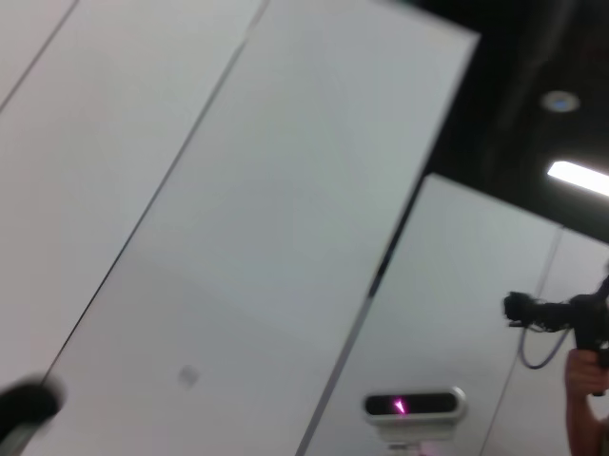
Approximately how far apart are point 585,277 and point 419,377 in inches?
19.86

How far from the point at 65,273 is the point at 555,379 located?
1.14 metres

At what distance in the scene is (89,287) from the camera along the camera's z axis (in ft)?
2.86

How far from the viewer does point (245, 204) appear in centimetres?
94.1

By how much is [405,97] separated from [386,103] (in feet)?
0.13

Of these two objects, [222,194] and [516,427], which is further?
[516,427]

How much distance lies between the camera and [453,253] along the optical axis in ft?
4.92

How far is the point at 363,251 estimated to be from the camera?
3.048ft

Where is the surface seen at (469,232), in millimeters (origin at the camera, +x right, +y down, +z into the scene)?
(448, 5, 1522)

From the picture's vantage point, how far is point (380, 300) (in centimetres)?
145.4

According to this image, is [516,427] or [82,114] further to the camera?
[516,427]

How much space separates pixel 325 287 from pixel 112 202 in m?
0.35

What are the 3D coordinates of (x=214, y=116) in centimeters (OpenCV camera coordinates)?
(-14.3, -19.5, 98.9)

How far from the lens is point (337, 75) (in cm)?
104.8

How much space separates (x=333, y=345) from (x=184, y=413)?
0.24 m

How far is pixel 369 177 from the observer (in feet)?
3.19

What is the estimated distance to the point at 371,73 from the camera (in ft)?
3.47

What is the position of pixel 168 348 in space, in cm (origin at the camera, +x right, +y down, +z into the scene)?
(-19.2, 17.6, 86.5)

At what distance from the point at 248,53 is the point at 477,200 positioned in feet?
2.62

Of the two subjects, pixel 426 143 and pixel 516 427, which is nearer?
pixel 426 143

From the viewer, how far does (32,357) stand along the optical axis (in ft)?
2.75
